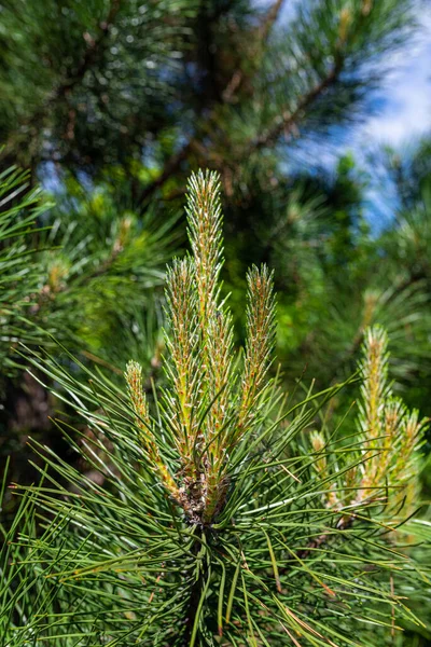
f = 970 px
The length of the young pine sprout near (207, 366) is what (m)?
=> It comes to about 0.175 m.
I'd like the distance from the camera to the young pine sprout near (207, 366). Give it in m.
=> Depth: 0.492 m.
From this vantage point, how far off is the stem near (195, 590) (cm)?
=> About 52.8 cm.
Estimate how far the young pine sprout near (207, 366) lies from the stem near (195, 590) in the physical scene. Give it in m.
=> It's about 0.128 m.
